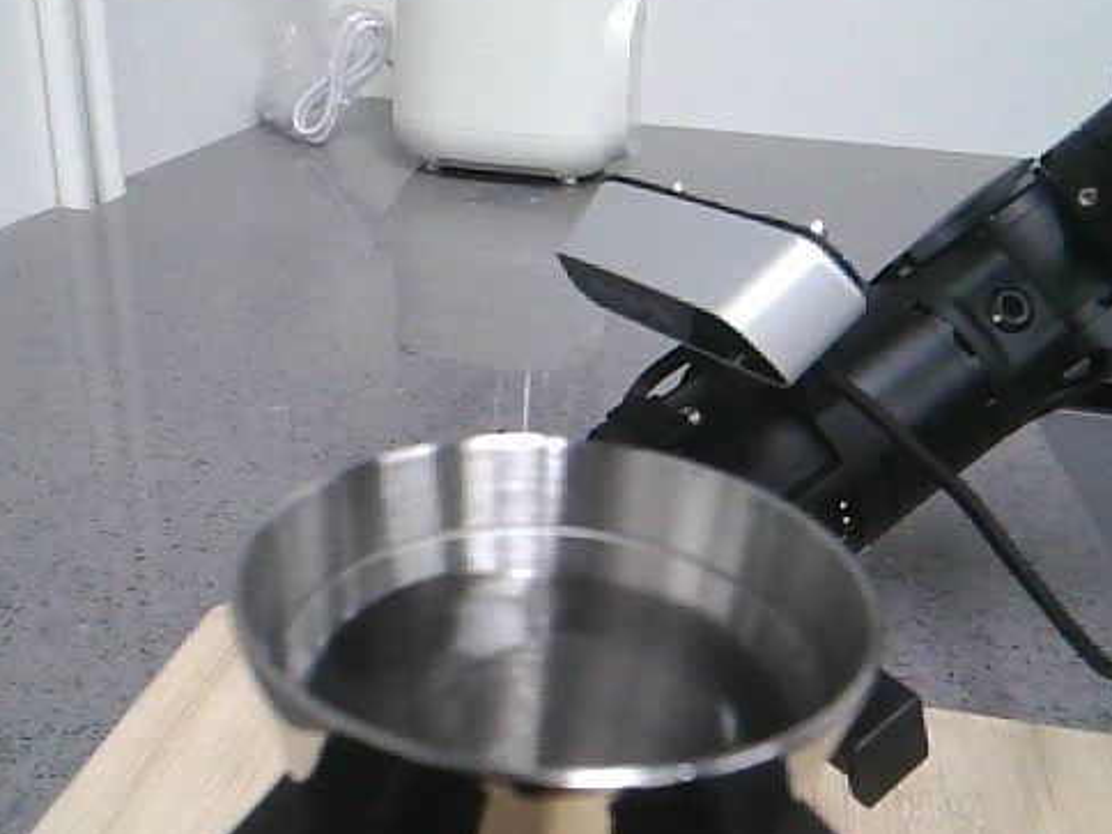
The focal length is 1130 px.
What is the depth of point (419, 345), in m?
0.603
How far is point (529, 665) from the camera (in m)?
0.108
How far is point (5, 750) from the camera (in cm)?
30.3
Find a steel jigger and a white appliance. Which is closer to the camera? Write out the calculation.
Steel jigger: pixel (554, 635), depth ~ 10.9 cm
White appliance: pixel (520, 70), depth ~ 91.5 cm
Comparison: 10.9 < 91.5
Closer: steel jigger
